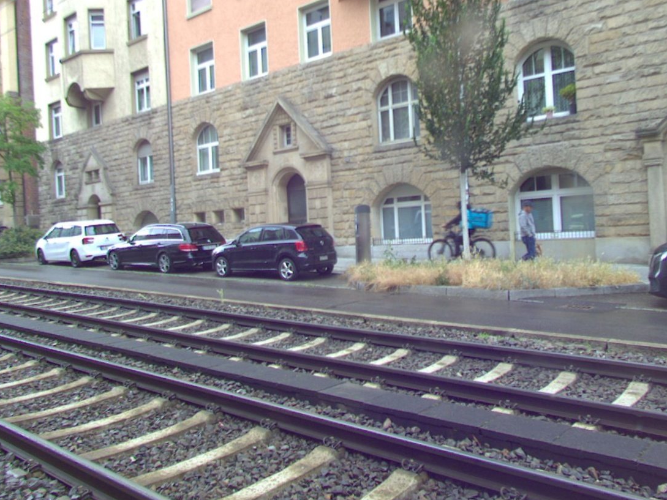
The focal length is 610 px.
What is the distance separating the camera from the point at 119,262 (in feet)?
66.3

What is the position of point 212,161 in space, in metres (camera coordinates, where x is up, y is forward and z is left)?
(3.52, 24.83, 4.96)

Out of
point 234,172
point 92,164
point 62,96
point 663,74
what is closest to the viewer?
point 663,74

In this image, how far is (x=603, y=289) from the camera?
1156 cm

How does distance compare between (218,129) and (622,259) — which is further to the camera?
(218,129)

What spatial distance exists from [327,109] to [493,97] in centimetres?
868

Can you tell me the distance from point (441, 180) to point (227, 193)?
950 cm

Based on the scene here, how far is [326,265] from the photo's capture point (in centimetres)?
1581

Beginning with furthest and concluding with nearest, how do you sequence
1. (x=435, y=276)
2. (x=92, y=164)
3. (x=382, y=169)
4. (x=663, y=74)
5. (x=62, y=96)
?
(x=62, y=96) → (x=92, y=164) → (x=382, y=169) → (x=663, y=74) → (x=435, y=276)

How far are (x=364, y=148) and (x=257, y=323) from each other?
1108 cm

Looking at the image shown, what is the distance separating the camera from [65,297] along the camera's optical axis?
13.2 meters

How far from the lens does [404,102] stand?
18.9m

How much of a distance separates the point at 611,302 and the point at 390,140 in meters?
9.72

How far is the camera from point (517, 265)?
43.6 ft

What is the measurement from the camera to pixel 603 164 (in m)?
14.8

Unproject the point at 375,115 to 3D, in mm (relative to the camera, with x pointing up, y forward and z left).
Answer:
(4127, 19239, -1314)

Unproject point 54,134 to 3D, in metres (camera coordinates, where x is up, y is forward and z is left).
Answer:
(6.23, 33.53, 15.52)

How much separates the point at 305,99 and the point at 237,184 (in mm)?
4510

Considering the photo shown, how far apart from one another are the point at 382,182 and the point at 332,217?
89.4 inches

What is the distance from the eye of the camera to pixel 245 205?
23.2 meters

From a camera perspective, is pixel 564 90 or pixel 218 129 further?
pixel 218 129

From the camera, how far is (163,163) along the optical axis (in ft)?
86.7

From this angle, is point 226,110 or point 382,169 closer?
point 382,169
